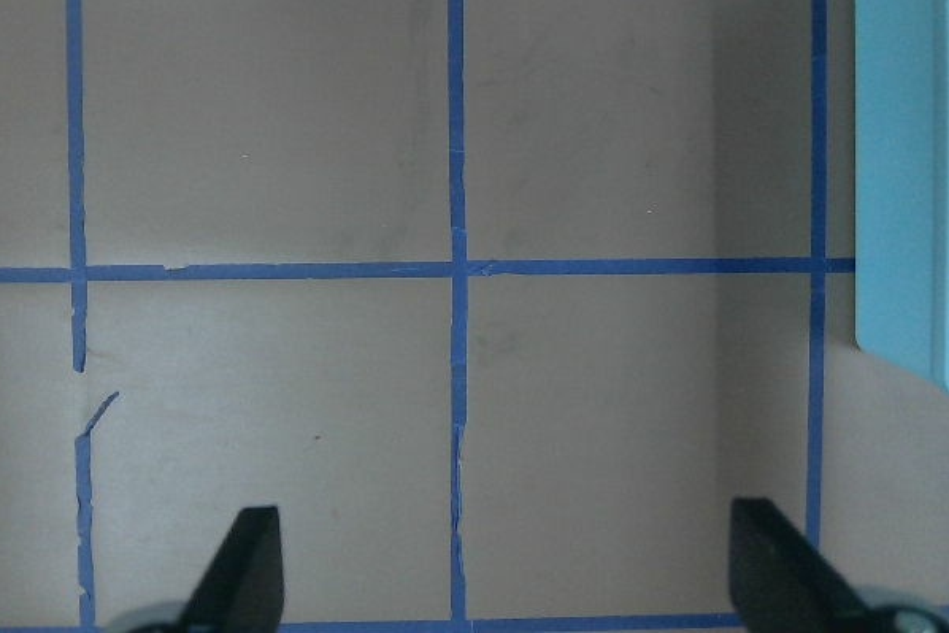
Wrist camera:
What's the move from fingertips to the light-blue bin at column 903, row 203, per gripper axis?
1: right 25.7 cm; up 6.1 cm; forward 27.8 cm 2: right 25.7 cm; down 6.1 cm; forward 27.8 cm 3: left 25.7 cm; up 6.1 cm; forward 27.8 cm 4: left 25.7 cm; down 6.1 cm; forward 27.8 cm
1
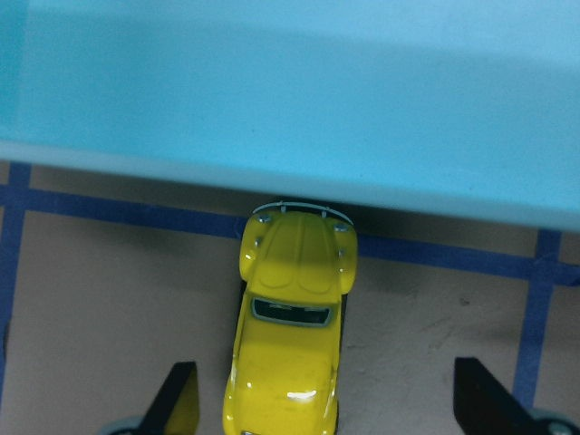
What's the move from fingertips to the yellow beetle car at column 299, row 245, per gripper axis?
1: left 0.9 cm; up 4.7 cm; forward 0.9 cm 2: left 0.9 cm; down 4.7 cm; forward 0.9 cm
1
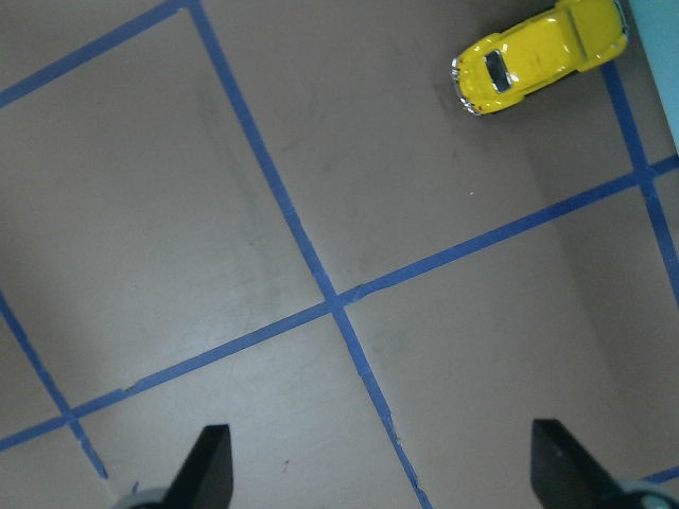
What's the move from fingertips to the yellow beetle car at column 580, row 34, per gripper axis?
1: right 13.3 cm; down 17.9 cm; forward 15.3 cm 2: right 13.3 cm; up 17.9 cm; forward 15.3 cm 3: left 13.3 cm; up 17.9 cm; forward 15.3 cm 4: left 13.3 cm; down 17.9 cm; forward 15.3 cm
2
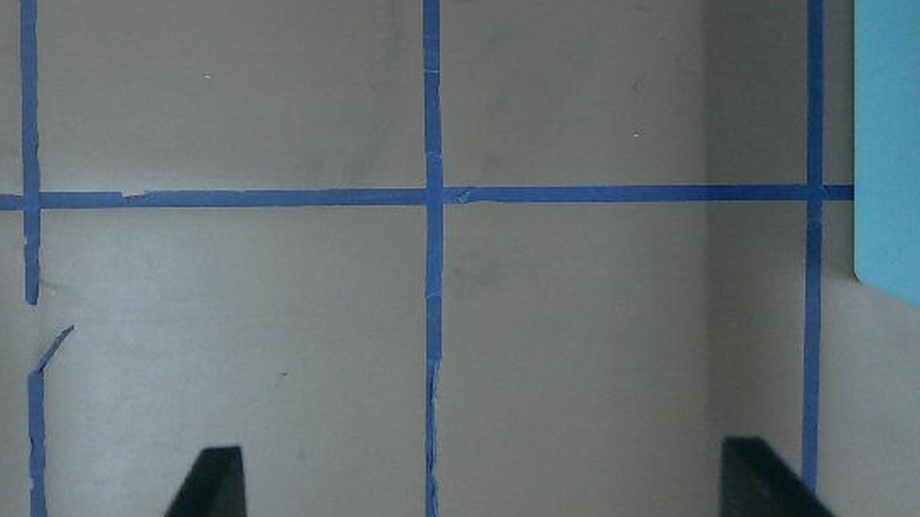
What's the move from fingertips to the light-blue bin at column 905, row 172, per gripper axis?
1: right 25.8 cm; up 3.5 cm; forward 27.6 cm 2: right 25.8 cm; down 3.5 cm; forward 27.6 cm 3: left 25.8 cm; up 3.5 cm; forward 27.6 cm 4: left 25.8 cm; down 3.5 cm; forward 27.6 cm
1
